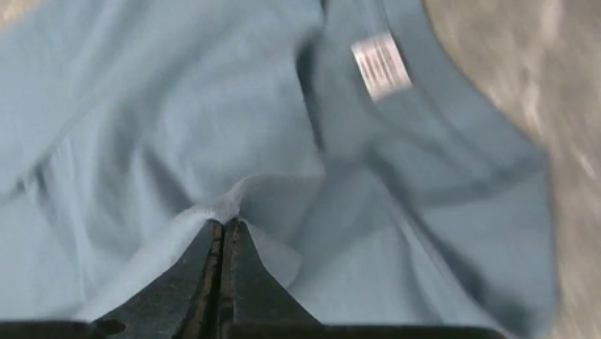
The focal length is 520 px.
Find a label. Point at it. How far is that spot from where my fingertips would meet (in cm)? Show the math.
Where the fingertips would meet: pixel (225, 233), depth ~ 14.9 cm
Label: pixel (378, 57), depth ~ 26.3 cm
Ahead = object depth - fingertip depth = 26.3 - 14.9 = 11.4 cm
Right of the fingertips ~ 7.4 cm
Down from the fingertips ~ -7.6 cm
Total distance = sqrt(ahead**2 + right**2 + down**2) = sqrt(11.4**2 + 7.4**2 + (-7.6)**2) = 15.6 cm
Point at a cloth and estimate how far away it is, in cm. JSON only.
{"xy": [179, 90], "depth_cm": 30.8}
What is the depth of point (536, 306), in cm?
24.3
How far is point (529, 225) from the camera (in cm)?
24.2
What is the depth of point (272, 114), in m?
0.287
